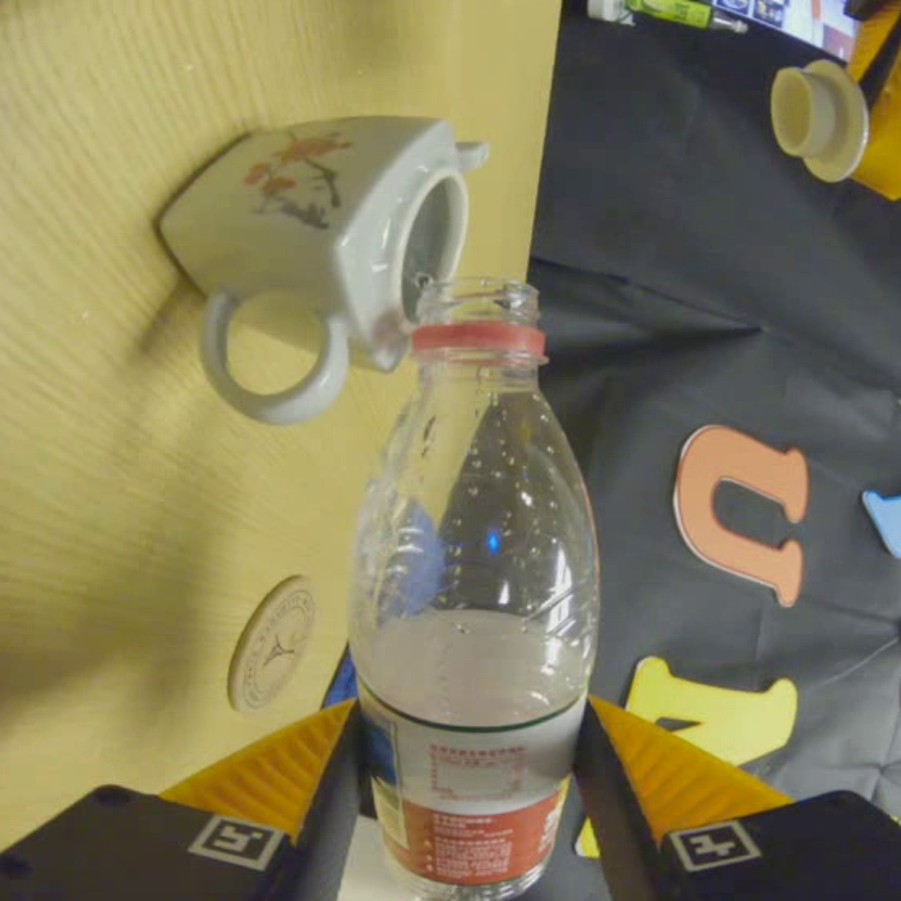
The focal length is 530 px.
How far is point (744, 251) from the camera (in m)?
0.718
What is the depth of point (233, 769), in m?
0.095
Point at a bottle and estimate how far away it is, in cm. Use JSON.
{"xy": [471, 609], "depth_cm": 10.4}
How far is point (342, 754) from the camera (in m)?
0.111
